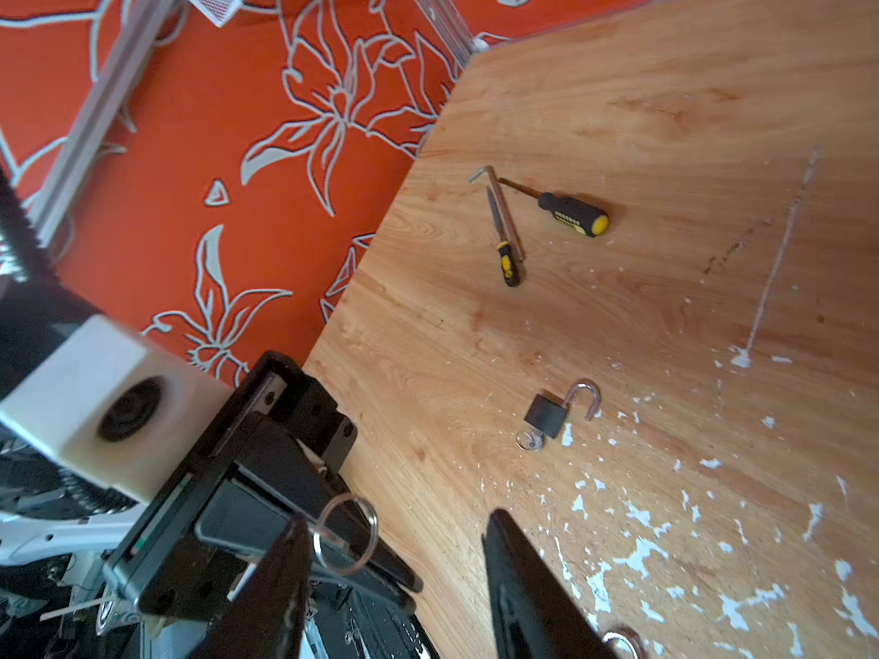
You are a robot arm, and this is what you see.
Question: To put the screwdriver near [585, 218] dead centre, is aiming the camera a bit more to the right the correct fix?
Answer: Yes

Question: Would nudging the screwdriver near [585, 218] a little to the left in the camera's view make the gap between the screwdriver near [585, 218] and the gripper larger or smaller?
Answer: Smaller

